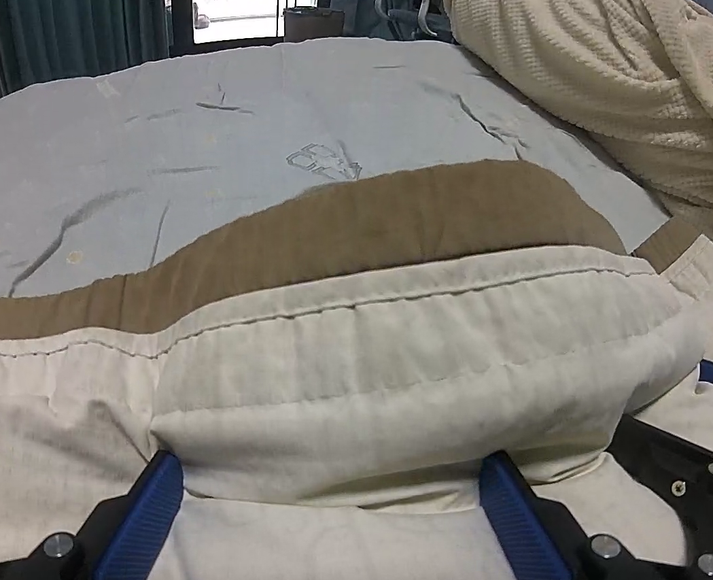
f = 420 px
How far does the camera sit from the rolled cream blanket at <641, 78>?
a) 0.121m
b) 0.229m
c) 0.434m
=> c) 0.434m
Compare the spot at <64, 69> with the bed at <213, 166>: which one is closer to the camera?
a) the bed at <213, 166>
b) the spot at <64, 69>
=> a) the bed at <213, 166>
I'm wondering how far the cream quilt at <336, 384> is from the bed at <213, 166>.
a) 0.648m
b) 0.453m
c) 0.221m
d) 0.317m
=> d) 0.317m
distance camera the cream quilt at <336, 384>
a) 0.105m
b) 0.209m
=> a) 0.105m
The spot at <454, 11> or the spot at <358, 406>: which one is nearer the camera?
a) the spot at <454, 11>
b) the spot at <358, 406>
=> b) the spot at <358, 406>
